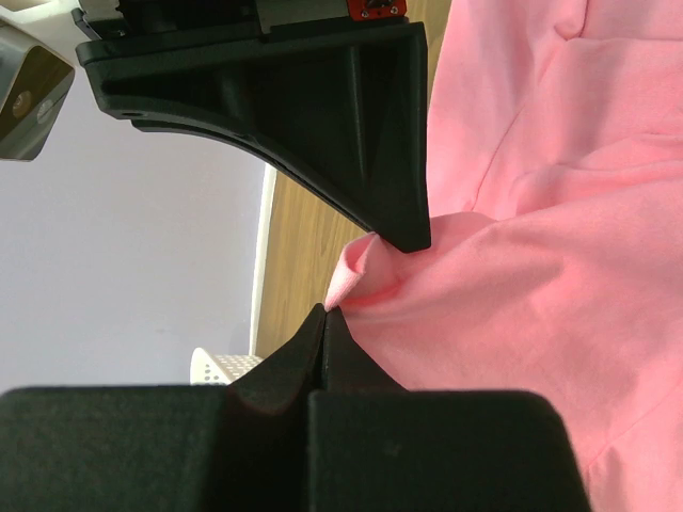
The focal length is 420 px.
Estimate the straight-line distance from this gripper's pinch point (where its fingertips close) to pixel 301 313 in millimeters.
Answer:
333

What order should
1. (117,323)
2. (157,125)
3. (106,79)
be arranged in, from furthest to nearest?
1. (117,323)
2. (157,125)
3. (106,79)

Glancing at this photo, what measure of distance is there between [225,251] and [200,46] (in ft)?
1.593

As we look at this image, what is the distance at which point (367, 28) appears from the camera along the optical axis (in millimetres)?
125

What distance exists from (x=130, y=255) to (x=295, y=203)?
8.80 inches

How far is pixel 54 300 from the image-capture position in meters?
0.496

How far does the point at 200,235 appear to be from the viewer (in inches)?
21.79

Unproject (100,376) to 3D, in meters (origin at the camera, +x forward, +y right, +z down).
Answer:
(0.562, -0.331, 0.155)

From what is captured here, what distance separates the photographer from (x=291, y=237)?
19.32 inches

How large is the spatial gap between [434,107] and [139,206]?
382 mm

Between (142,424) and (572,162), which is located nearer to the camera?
(142,424)

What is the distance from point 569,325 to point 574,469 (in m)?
0.166

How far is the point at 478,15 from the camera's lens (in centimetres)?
24.3

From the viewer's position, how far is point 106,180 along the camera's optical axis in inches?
18.65

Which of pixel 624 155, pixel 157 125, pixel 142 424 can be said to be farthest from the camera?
pixel 624 155

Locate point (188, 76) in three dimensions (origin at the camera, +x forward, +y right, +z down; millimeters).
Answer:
(119, -45, -53)

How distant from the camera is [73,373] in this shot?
1.780ft

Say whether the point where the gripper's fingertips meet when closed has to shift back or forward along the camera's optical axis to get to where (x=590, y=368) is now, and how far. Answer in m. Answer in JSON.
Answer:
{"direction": "forward", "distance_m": 0.026}

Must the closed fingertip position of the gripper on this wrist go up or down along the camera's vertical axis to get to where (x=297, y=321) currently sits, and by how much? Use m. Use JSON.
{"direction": "down", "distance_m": 0.053}

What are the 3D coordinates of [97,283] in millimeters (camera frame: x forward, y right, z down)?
(514, -306, 26)

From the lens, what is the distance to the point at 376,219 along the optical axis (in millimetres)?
152

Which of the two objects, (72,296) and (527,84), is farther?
(72,296)

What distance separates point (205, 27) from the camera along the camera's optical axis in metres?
0.112

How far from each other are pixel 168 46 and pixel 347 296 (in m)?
0.091

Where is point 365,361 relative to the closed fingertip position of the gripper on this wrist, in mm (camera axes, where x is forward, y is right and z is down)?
(-56, 11, 6)

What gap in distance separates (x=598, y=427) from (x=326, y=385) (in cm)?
15.8
